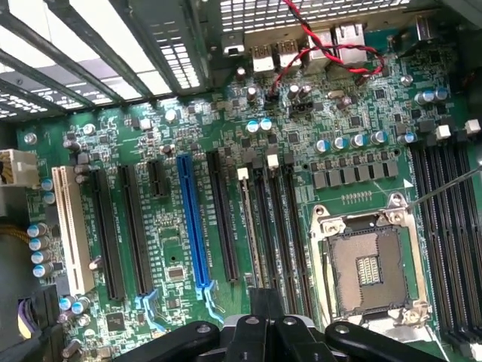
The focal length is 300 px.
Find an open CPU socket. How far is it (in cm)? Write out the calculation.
Pixel: (368, 271)
Endpoints: (315, 280), (421, 263)
Size in the image = √((421 − 315)² + (280 − 263)²) = 107 px
Real size ≈ 7.7 cm
Depth = focal length × real size / size in the image = 300 × 7.7 / 107 = 21.6 cm
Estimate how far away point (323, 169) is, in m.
0.211
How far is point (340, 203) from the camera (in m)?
0.211
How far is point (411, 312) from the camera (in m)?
0.207
